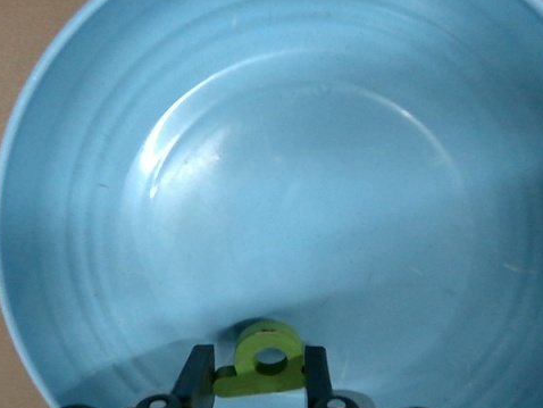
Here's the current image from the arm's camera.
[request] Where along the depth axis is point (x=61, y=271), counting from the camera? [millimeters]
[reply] about 154 mm
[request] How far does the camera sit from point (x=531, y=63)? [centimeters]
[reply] about 12.8 cm
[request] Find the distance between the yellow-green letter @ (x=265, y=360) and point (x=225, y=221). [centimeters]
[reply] about 5.2 cm
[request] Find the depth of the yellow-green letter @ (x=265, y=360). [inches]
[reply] about 6.1 in
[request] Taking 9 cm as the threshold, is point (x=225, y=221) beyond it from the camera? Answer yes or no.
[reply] yes
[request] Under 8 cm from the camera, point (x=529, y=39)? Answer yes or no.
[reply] no
